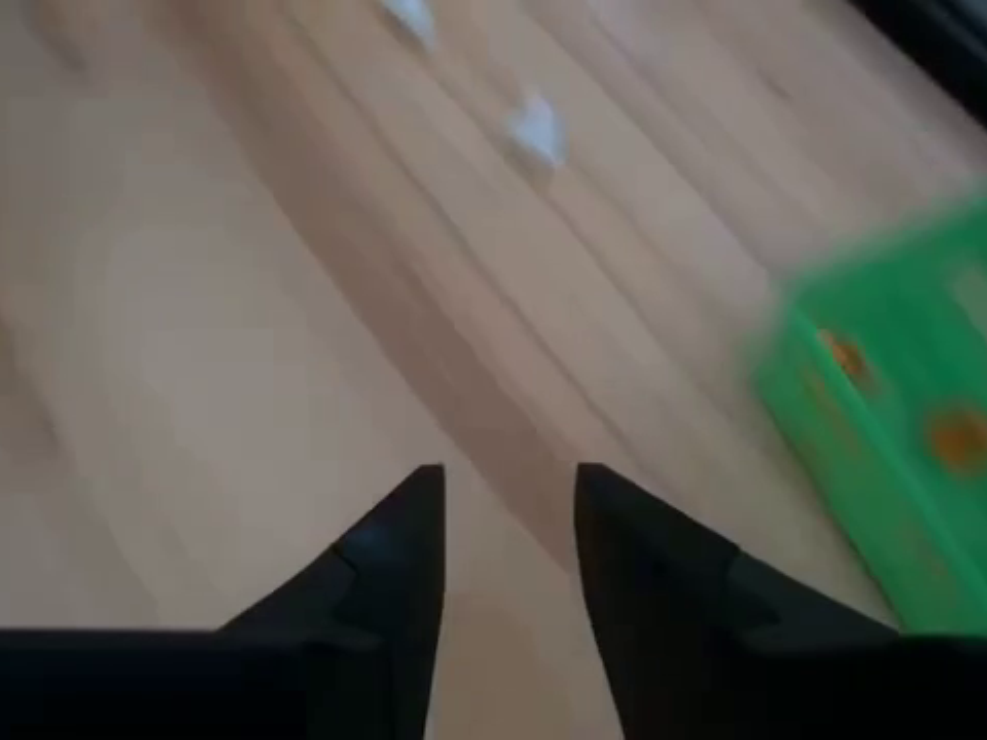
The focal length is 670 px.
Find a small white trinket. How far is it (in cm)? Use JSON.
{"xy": [535, 126], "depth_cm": 27.6}
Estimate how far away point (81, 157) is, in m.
0.26
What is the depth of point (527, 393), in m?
0.24
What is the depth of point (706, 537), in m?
0.08
